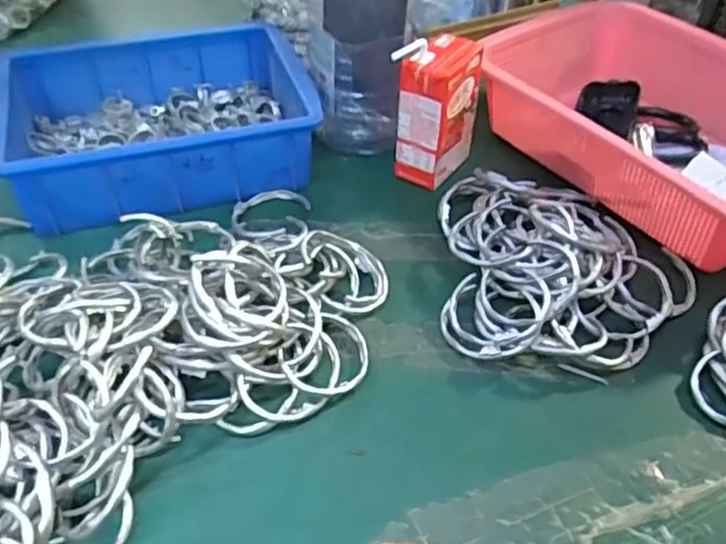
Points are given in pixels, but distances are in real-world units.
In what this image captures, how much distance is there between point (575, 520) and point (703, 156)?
1.097 ft

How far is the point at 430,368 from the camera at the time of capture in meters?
0.419

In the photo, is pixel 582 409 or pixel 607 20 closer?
pixel 582 409

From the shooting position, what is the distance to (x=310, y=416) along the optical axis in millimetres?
392

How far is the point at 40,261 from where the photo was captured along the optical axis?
0.479 metres

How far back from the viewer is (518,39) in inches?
23.54

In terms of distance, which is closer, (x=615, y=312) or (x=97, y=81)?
(x=615, y=312)

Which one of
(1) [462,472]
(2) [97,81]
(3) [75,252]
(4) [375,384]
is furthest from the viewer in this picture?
(2) [97,81]

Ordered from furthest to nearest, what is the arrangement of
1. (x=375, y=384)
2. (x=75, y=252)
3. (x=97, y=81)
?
(x=97, y=81), (x=75, y=252), (x=375, y=384)

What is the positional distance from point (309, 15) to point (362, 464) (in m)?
0.428

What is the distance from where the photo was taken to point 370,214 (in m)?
0.531

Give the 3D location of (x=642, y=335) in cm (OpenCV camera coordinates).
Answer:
(18.6, 4.3, 43.0)

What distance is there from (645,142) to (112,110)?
0.470m

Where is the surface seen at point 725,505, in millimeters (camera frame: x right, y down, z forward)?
(205, 132, 364)

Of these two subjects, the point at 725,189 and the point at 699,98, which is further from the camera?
the point at 699,98

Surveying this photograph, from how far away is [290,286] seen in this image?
1.442 ft

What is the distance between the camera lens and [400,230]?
1.687 ft

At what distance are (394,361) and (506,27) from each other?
1.232 feet

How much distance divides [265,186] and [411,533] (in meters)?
0.300

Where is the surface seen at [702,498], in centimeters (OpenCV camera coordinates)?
(19.2, 12.9, 36.6)

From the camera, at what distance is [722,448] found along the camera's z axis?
388 mm

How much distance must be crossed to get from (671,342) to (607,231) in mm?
92

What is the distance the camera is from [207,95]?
1.965 feet
